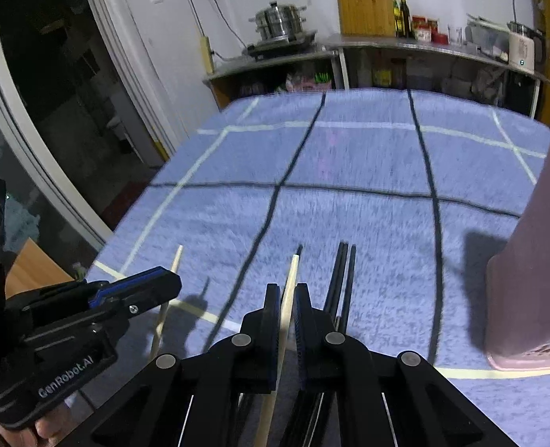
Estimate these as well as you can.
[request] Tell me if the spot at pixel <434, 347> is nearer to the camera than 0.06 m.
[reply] no
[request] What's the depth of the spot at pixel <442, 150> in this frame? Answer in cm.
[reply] I'd say 24.2 cm.
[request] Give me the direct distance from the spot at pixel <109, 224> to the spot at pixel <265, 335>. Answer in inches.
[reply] I get 84.7 in.
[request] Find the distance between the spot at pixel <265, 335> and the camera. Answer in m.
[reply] Its depth is about 0.081 m.
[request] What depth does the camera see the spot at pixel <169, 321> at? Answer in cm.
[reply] Its depth is about 19.4 cm.
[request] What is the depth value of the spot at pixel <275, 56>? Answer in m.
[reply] About 0.985 m from the camera.
